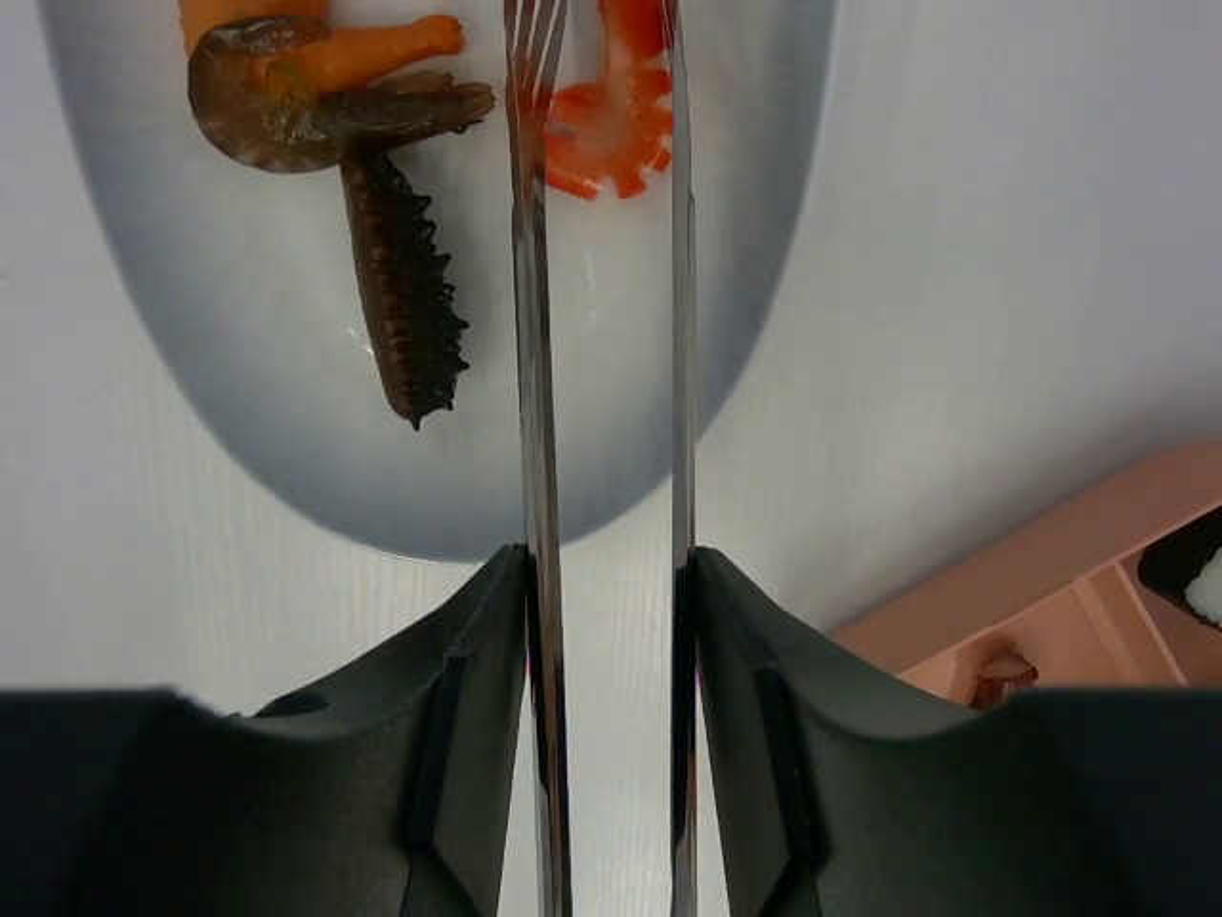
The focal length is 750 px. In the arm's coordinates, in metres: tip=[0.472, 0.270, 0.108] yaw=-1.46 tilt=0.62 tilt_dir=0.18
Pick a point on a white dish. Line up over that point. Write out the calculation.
White dish: at (249, 402)
Going straight down, the gripper lands at: (625, 475)
Error right in the picture ≈ -0.109 m
Error up in the picture ≈ 0.021 m
Picture right, in the arm's axes = (cos(yaw), sin(yaw)) = (cos(-1.46), sin(-1.46)) = (0.111, -0.994)
Picture up, in the arm's axes = (-sin(yaw), cos(yaw)) = (0.994, 0.111)
Move = error right × picture right + error up × picture up = -0.109 × (0.111, -0.994) + 0.021 × (0.994, 0.111) = (0.009, 0.111) m
Goal = tip + move = (0.472, 0.270) + (0.009, 0.111) = (0.481, 0.381) m
Distance to move = √(0.009² + 0.111²) = 0.111 m
Lined up to begin with (within 0.02 m)? 0.111 ≥ 0.02, so no
